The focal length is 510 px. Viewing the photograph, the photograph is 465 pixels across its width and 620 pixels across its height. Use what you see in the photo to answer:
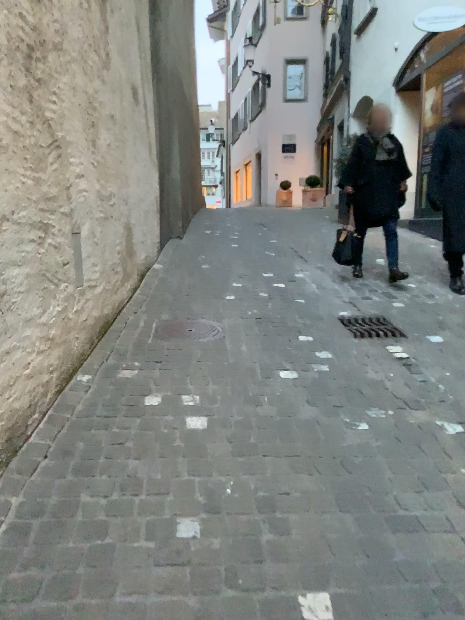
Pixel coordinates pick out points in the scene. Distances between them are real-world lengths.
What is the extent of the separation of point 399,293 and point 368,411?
2383 mm

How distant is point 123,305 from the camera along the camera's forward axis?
3.98 m

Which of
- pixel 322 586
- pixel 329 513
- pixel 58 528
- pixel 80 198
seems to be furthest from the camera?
pixel 80 198

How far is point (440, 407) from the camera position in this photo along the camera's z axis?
2.51 m

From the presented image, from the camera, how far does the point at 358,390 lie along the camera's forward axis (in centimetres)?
267

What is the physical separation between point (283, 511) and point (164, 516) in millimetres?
395

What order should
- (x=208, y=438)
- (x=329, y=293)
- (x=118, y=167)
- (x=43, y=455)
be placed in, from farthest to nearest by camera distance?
(x=329, y=293)
(x=118, y=167)
(x=208, y=438)
(x=43, y=455)

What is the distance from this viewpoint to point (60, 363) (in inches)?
96.3

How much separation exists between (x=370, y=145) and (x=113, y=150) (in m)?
2.46

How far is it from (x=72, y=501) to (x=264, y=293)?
2983 mm

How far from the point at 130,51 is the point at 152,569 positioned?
14.8 feet

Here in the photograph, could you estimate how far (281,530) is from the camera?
163cm

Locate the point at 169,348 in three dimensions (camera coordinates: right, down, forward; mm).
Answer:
(-381, 280, 3152)

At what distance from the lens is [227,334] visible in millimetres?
3439

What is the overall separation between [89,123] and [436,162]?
3034 millimetres

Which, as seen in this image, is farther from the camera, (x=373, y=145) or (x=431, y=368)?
(x=373, y=145)

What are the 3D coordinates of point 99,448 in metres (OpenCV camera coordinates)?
(-0.53, 0.58, 2.05)

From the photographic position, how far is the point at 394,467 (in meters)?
2.00

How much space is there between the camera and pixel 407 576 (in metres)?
1.47

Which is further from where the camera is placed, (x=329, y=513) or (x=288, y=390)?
(x=288, y=390)

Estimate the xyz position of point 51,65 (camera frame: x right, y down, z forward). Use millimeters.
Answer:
(-847, -1114, 2406)

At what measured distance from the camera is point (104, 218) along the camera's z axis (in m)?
3.37
